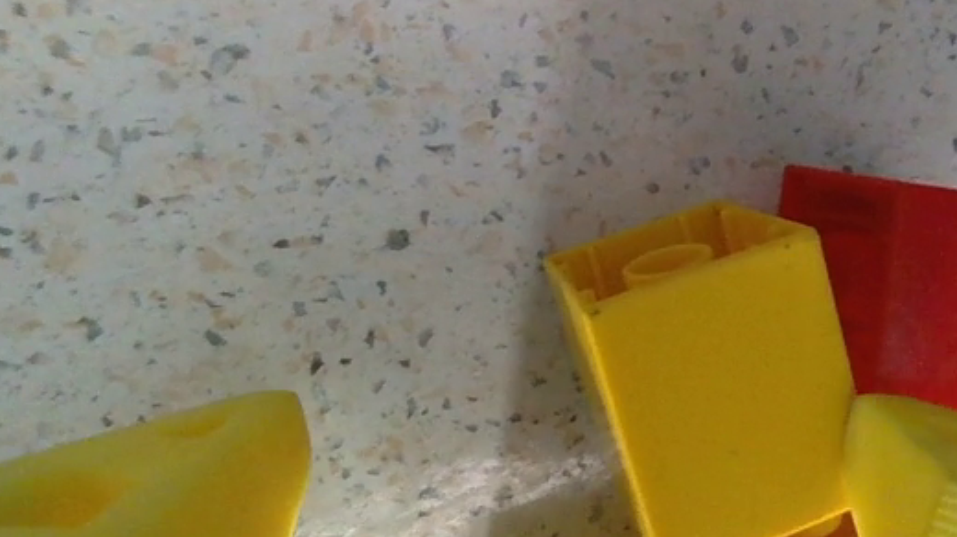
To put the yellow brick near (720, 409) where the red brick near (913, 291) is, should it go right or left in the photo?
Right
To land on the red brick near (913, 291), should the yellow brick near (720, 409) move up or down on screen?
Up
